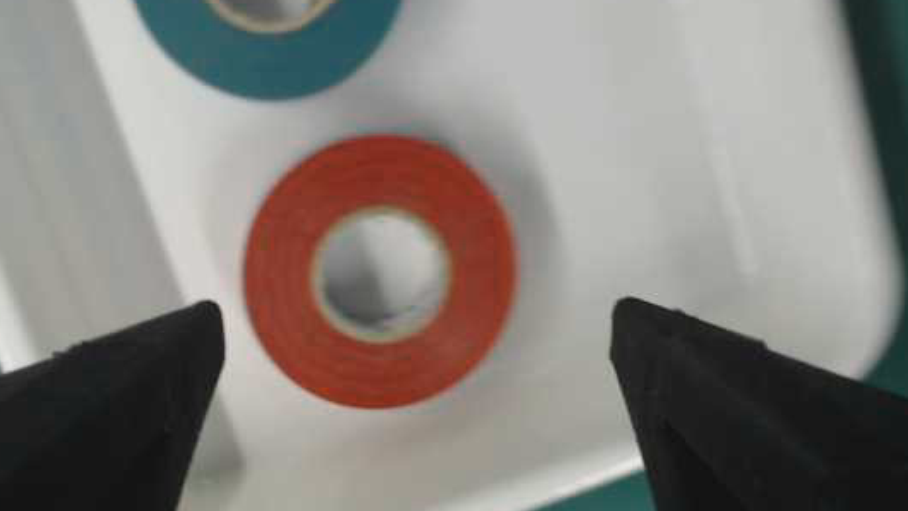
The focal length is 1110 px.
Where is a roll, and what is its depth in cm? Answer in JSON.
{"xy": [357, 354], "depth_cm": 30.0}
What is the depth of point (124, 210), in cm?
30.4
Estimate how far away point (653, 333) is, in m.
0.14
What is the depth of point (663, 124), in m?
0.32
